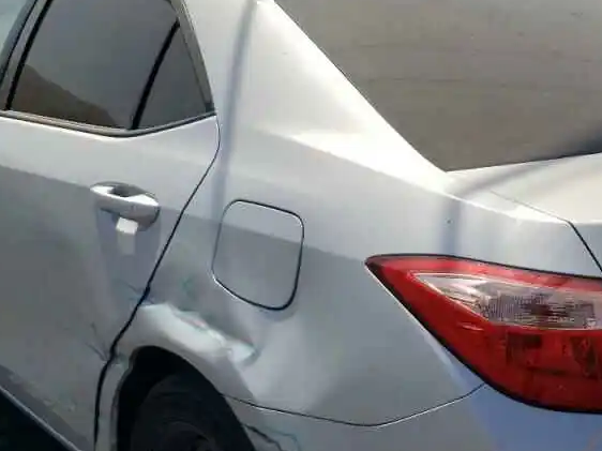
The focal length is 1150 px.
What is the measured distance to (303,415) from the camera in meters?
2.17

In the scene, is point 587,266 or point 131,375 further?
point 131,375

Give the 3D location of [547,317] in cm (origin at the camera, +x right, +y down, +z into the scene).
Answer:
(42, 15, 192)

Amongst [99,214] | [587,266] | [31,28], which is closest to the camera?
[587,266]

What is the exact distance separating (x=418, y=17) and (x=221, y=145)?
2.06ft

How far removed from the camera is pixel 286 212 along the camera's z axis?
2308 millimetres

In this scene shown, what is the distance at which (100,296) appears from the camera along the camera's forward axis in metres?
2.83

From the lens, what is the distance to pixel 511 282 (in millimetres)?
1940

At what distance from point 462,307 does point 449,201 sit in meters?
0.21

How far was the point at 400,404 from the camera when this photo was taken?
2007 mm

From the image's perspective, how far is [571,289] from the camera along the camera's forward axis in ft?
6.29

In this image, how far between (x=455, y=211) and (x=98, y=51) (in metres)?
1.49

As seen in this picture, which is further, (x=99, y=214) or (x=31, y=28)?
(x=31, y=28)

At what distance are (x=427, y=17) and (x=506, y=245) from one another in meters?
1.04

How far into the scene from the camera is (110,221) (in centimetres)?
281

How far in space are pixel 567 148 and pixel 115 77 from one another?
1.29 metres

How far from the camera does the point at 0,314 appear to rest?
341cm

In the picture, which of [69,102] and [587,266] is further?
[69,102]

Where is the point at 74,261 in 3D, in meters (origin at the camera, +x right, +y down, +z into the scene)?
(-0.57, 0.09, 2.95)

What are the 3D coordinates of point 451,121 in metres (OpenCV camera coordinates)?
(0.31, -0.21, 2.37)

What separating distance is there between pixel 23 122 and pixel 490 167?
1.65m

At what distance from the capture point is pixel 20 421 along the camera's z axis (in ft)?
13.6

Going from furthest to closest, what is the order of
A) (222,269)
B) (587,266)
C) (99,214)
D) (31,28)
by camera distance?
(31,28)
(99,214)
(222,269)
(587,266)
